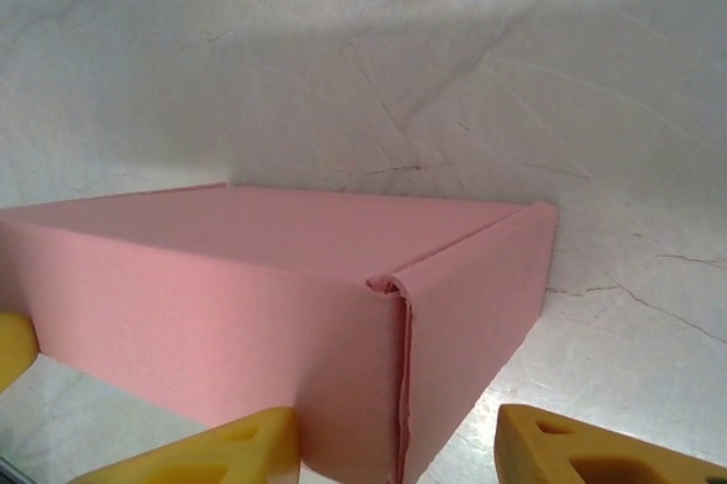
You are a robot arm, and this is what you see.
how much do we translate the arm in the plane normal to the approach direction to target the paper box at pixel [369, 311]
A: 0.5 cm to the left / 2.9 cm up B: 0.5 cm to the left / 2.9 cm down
A
